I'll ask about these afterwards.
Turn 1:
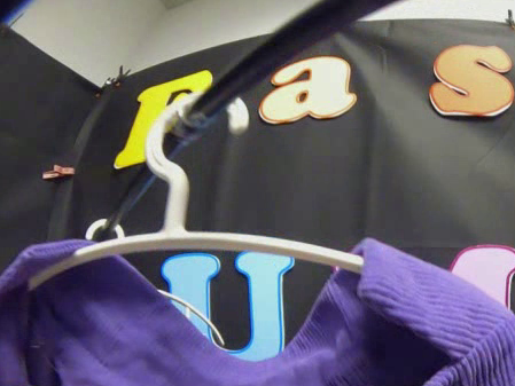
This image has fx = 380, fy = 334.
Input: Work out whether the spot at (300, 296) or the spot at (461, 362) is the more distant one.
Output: the spot at (300, 296)
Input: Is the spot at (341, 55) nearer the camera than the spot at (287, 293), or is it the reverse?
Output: the spot at (287, 293)
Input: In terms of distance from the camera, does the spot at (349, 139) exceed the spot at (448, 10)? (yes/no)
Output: no
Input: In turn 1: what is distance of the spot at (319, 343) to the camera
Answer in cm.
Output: ~18cm
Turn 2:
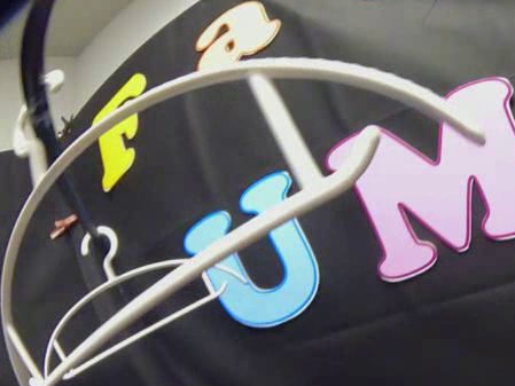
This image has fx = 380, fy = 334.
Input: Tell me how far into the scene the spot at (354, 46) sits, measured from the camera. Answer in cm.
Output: ~65cm
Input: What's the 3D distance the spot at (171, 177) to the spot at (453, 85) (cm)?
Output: ~65cm
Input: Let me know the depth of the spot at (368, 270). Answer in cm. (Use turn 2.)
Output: ~58cm
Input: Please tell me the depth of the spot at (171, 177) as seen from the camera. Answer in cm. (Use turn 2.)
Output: ~89cm
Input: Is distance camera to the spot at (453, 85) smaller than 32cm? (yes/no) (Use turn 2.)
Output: no
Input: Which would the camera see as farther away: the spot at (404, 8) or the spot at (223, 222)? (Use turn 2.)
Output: the spot at (223, 222)
